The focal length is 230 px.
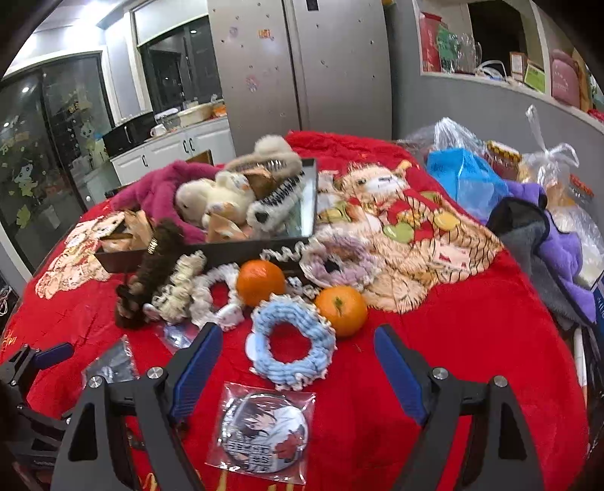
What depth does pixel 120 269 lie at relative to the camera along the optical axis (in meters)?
0.251

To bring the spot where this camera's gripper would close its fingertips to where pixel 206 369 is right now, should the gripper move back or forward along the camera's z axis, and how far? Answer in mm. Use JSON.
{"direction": "back", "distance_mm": 41}

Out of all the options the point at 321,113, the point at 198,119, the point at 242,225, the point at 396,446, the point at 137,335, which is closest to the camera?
the point at 396,446

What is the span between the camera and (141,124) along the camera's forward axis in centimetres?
139.8

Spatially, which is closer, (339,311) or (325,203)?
(339,311)

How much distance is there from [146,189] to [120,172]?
2.022 meters

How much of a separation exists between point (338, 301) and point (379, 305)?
45mm

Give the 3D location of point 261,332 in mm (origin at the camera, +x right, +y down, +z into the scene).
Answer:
(-26, 52, 161)

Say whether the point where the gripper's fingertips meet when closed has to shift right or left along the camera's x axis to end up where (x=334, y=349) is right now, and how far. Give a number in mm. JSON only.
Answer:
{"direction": "right", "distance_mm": 24}

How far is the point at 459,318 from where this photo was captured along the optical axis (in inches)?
6.03

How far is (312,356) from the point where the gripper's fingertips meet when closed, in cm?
3.0

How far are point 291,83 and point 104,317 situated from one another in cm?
121.9

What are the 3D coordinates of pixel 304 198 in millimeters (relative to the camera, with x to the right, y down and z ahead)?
(9, -82, 301)

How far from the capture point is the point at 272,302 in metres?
0.159

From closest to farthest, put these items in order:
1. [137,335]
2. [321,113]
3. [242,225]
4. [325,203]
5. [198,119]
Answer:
[137,335] < [242,225] < [325,203] < [321,113] < [198,119]

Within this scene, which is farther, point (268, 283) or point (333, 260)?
point (333, 260)

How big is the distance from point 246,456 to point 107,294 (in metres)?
0.265

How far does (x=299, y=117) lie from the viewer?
3.456 ft

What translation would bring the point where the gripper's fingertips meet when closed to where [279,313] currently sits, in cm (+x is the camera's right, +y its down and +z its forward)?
(-1.3, -0.1, 2.5)

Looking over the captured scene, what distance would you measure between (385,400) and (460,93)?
0.899 m

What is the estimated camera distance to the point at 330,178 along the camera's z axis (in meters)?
0.348

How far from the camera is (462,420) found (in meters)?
0.096

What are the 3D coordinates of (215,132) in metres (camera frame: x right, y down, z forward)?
(-0.605, -0.950, 1.447)

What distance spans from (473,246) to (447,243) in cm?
3.2

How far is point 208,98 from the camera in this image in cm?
152.8

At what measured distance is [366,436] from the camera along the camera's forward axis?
0.350 ft

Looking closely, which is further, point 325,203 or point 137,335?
point 325,203
